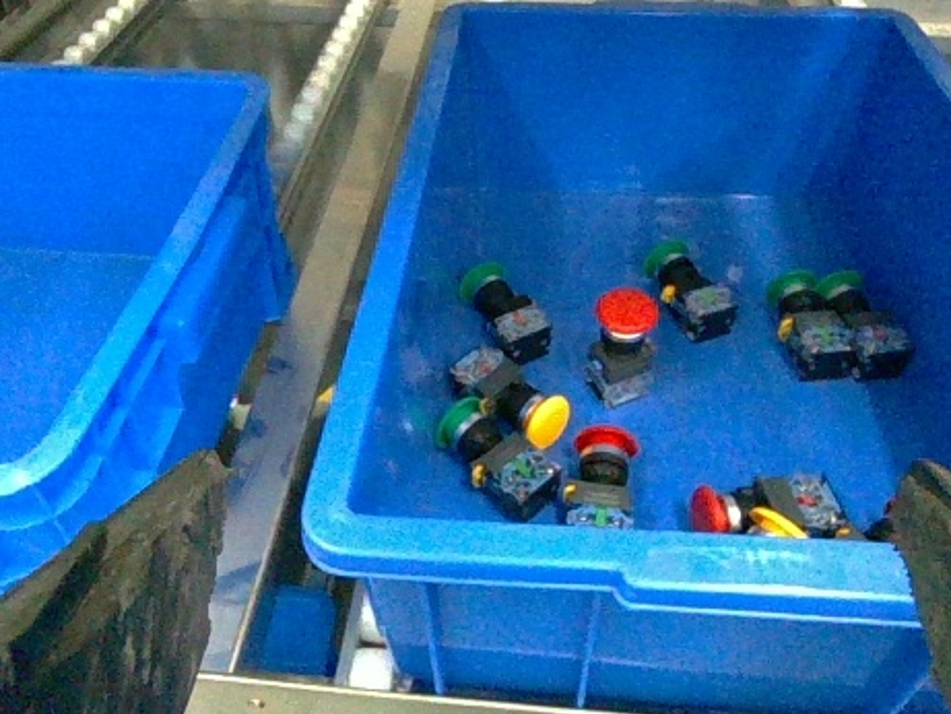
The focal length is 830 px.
Judging by the camera image, is 'the gripper is not to the right of the red button at (628, 312)' false or true?
[A] false
[B] true
B

If an object at the centre and the red button at (628, 312) were listed from right to left, would the red button at (628, 312) be listed before or after the centre object?
[A] before
[B] after
A

